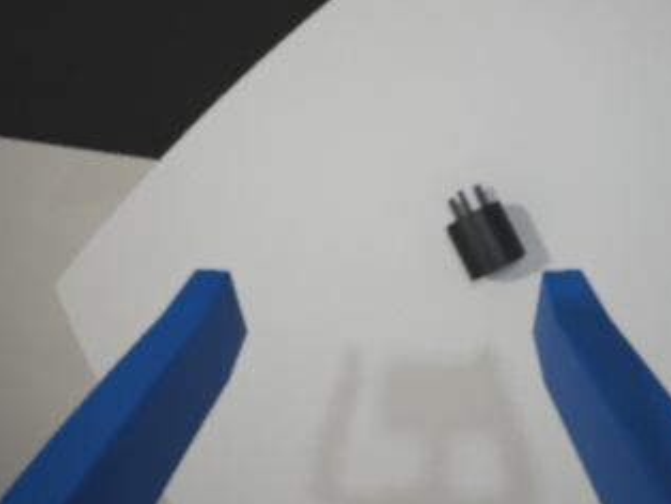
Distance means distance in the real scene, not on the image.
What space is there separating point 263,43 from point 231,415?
0.641m

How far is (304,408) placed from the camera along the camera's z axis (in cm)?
45.2

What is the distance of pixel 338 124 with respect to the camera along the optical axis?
16.52 inches

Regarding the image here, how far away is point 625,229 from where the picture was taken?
33.0 centimetres

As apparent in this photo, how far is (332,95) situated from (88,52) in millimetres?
433

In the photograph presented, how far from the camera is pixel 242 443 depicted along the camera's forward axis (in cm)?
48.6

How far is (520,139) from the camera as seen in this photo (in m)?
0.359

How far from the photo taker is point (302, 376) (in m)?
0.450

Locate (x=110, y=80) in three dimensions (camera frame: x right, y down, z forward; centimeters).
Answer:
(-36.2, -25.4, 69.9)

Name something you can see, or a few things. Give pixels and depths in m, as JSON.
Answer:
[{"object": "charger", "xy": [484, 235], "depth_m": 0.332}]

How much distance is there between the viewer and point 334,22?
41.6 cm

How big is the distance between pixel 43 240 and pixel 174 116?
124.1 centimetres

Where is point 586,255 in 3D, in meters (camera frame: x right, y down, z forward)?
(0.189, 0.005, 0.344)

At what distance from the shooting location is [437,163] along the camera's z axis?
15.23 inches
